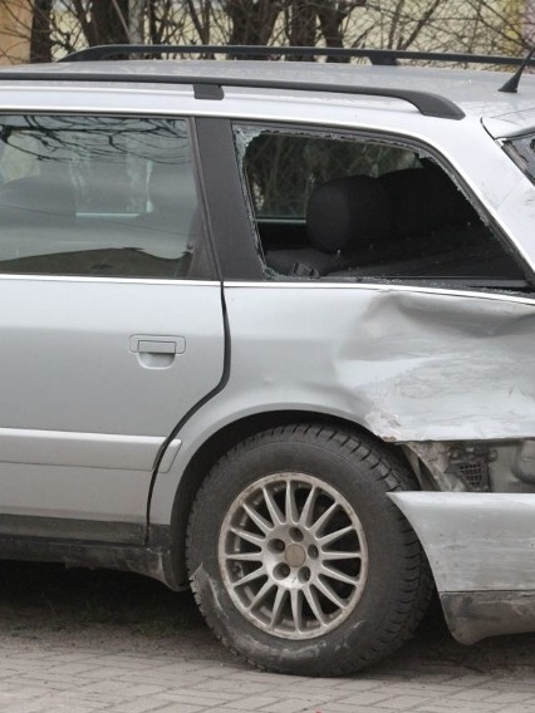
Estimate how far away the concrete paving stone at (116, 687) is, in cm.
1065.6
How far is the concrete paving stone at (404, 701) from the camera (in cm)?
1037.5
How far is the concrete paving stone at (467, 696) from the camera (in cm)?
1059.4
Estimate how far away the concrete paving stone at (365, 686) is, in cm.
1074.2
